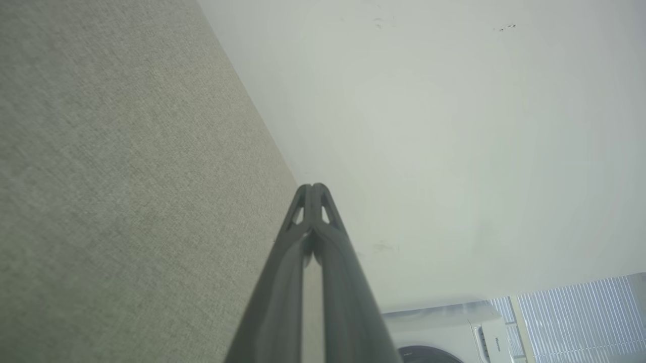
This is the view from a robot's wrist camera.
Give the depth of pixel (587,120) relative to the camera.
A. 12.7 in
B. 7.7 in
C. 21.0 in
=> C
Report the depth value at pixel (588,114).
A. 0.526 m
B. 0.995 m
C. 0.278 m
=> A
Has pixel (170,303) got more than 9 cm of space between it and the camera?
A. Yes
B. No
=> A
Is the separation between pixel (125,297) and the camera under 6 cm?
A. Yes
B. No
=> B
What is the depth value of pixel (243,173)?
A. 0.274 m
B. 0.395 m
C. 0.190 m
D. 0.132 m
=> A
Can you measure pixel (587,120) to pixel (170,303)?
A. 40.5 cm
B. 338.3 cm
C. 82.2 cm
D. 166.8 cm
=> C
